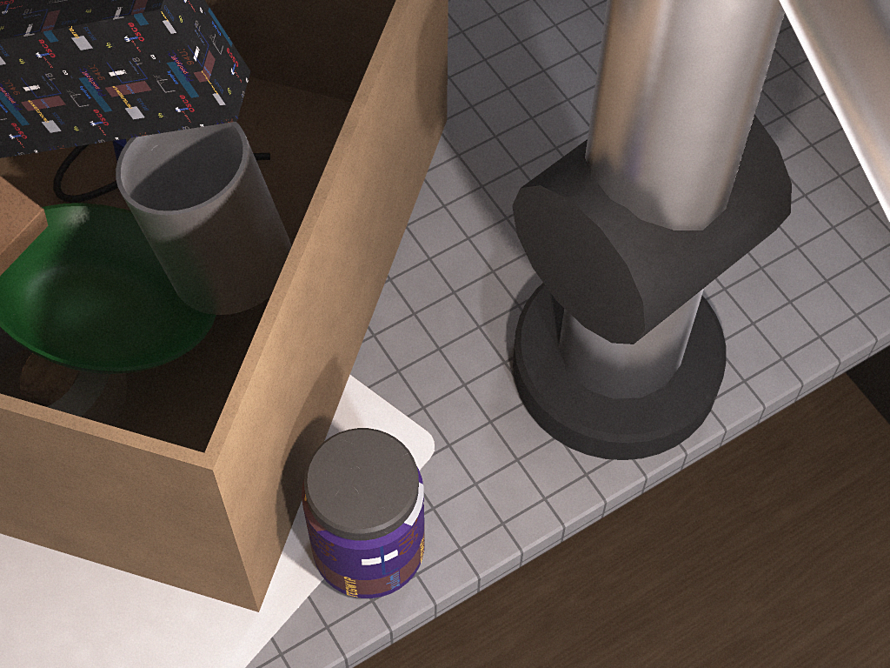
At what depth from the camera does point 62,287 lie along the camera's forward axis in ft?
3.217

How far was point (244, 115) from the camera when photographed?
111.9 cm

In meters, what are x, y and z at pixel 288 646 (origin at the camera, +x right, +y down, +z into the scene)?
(-0.097, 0.194, 0.926)

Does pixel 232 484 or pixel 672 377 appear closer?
pixel 232 484

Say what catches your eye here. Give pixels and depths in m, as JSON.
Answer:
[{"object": "mug", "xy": [214, 235], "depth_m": 0.900}, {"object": "jar", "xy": [364, 512], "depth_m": 0.849}]

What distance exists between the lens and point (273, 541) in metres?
0.921

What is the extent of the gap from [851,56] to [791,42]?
66.8 centimetres

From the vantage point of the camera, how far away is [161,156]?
0.942 m

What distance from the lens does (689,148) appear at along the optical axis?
0.731m

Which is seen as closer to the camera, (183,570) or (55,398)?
(183,570)

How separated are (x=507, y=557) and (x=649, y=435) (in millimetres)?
120

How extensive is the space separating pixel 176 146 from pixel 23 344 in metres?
0.156

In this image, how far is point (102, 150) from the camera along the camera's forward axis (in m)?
1.103

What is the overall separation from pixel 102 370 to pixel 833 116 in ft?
1.893

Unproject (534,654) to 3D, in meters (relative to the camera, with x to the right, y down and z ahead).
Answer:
(0.111, 0.394, 1.839)

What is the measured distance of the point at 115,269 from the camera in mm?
1006

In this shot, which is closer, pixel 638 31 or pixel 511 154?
pixel 638 31

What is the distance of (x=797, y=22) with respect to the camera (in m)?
0.542
